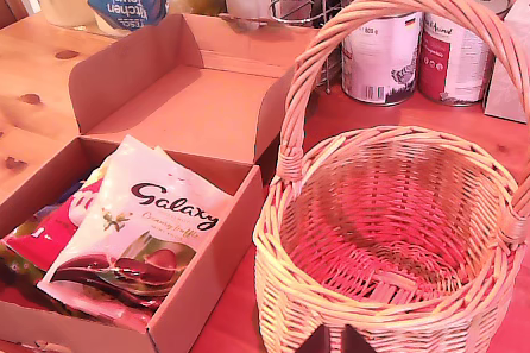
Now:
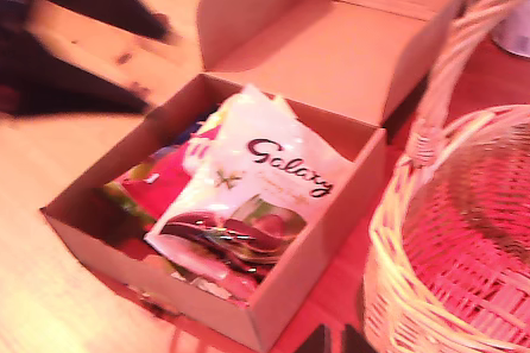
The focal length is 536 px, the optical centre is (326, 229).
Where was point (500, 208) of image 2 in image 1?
[367, 221]
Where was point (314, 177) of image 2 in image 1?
[199, 213]
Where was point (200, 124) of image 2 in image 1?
[81, 182]
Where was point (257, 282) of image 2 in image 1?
[154, 312]
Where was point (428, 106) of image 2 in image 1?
[287, 129]
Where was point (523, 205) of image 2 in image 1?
[385, 216]
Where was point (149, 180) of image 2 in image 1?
[34, 234]
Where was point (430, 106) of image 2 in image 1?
[289, 129]
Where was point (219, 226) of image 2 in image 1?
[111, 266]
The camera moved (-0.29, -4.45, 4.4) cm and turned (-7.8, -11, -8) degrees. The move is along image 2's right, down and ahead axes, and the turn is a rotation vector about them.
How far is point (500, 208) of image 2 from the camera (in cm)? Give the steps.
Match in image 1: (367, 221)
Lens distortion: small
Corrected for the turn = (367, 221) rotated by (7.8, 11, 8) degrees = (480, 159)
Shift in y = 159 - 208 = -49 px
Pixels from centre = 159 - 229 = -70 px
Depth = (focal length × move down - pixels from centre × move ahead) / shift = (536 × (-4.45) - (-70) × 4.4) / (-49) = (-2385.2 - (-308)) / (-49) = -2077.2 / (-49) = 42.4 cm
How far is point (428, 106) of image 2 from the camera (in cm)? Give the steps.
Match in image 1: (287, 129)
Lens distortion: small
Corrected for the turn = (287, 129) rotated by (7.8, 11, 8) degrees = (411, 53)
Shift in y = 53 - 106 = -53 px
Pixels from centre = 53 - 229 = -176 px
Depth = (focal length × move down - pixels from centre × move ahead) / shift = (536 × (-4.45) - (-176) × 4.4) / (-53) = (-2385.2 - (-774.4)) / (-53) = -1610.8 / (-53) = 30.4 cm
